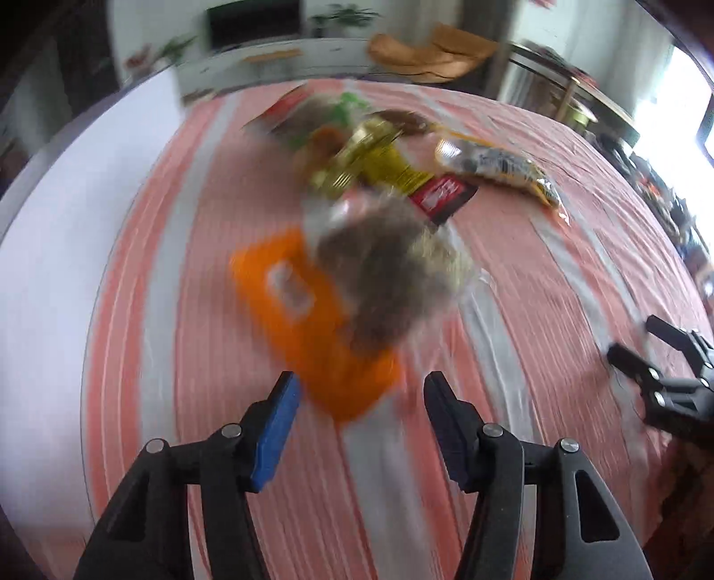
the surface at (209, 328) z distance from camera: 14.4 centimetres
camera range to the surface at (455, 133): 28.4 centimetres
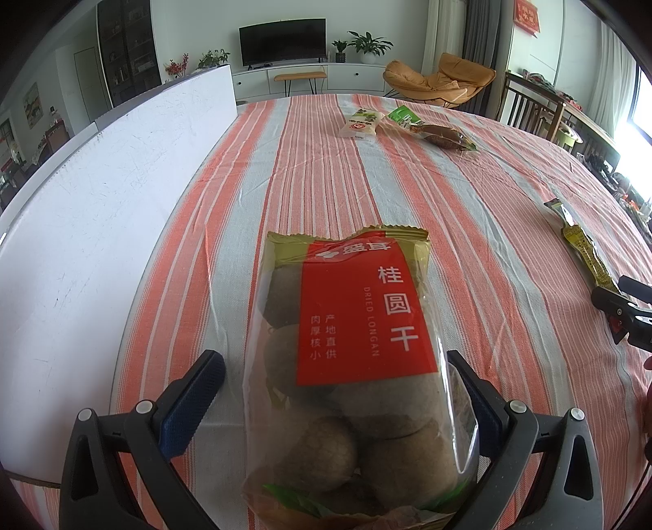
the surface at (168, 203) z distance from camera: 18.1 centimetres
camera range to the surface at (207, 199): 19.5 centimetres
